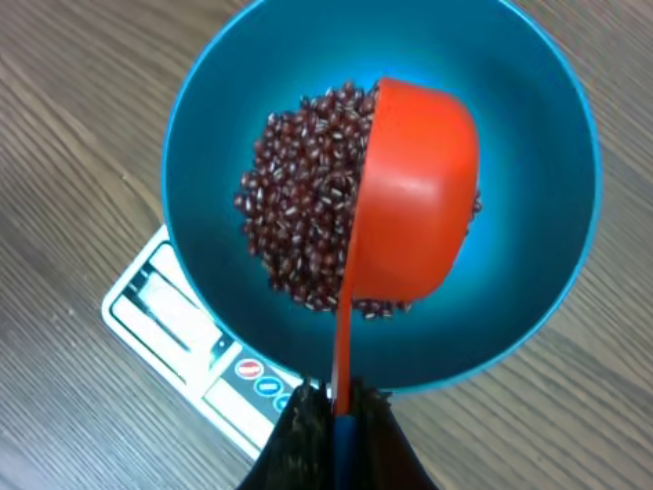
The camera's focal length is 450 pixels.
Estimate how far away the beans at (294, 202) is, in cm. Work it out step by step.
Real span ≈ 9.8 cm
Opposite edges: (278, 290), (314, 99)
Apparent span = √((314 − 278)² + (290 − 99)²) = 194 px
Depth = focal length × real span ÷ apparent span = 450 × 9.8 ÷ 194 = 22.7 cm
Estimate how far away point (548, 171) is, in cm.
19.3
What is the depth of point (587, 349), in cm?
26.4
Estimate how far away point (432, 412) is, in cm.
26.2
